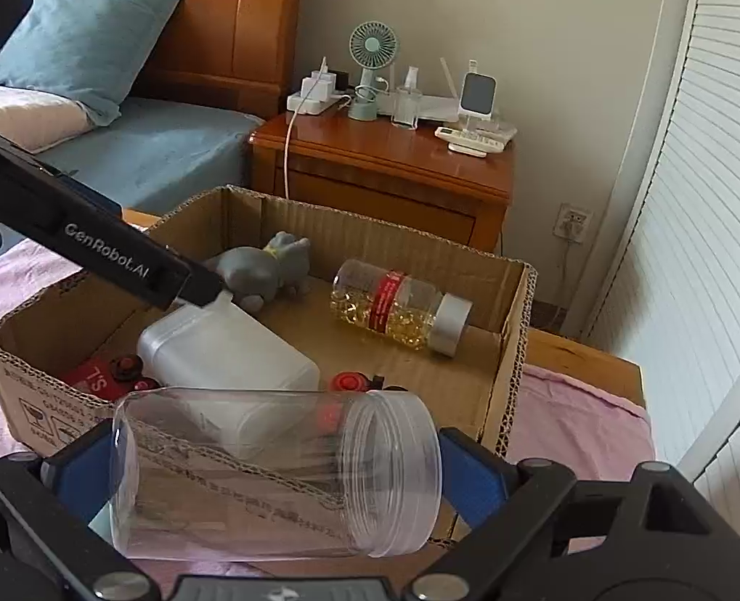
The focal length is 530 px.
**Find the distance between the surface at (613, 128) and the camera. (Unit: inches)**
44.9in

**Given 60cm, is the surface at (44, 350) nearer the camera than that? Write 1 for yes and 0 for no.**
1

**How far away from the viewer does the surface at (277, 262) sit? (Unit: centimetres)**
37.1cm

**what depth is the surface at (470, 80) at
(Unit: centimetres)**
97.7cm

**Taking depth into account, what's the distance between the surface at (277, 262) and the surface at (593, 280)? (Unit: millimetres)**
1142mm

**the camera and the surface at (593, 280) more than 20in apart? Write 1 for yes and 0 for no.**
1

